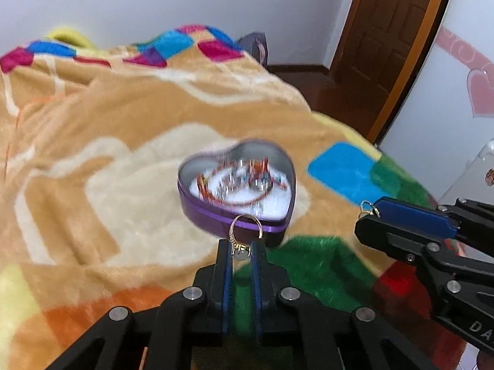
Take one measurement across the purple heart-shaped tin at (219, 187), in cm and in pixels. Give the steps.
Real size ≈ 9.3 cm
Edges: (177, 183), (295, 197)
Apparent size = sqrt((295 - 177)^2 + (197 - 183)^2) = 119 px
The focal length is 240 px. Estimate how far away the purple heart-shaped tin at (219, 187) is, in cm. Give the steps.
Depth = focal length * real size / apparent size = 240 * 9.3 / 119 = 18.8 cm
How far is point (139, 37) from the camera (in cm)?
109.0
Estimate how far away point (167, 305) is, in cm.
7.2
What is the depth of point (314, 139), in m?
0.285
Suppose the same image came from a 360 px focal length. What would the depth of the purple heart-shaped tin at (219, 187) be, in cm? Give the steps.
Depth = focal length * real size / apparent size = 360 * 9.3 / 119 = 28.1 cm
